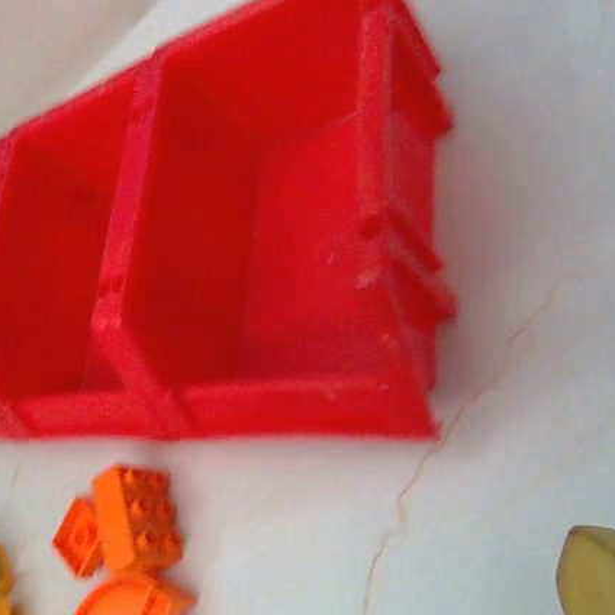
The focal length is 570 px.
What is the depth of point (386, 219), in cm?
17.2
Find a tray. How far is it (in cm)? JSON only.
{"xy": [287, 411], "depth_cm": 21.6}
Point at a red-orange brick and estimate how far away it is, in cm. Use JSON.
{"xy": [135, 514], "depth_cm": 26.3}
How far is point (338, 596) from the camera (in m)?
0.23
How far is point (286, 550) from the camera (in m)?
0.24
